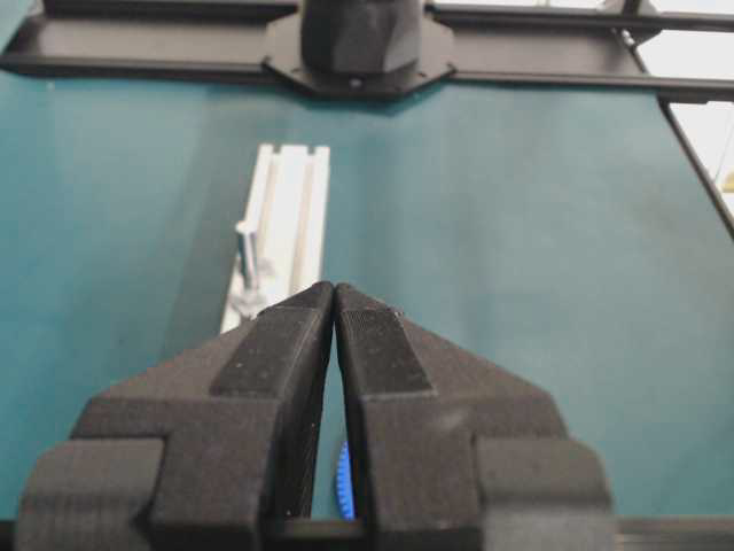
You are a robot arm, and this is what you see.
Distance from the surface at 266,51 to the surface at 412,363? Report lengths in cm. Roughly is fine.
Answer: 73 cm
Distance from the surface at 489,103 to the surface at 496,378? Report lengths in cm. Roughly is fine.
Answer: 74 cm
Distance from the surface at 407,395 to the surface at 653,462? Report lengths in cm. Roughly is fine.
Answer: 41 cm
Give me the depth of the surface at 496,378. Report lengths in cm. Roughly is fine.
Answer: 10 cm
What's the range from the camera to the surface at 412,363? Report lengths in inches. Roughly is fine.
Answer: 4 in
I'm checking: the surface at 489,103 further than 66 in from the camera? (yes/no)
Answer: no
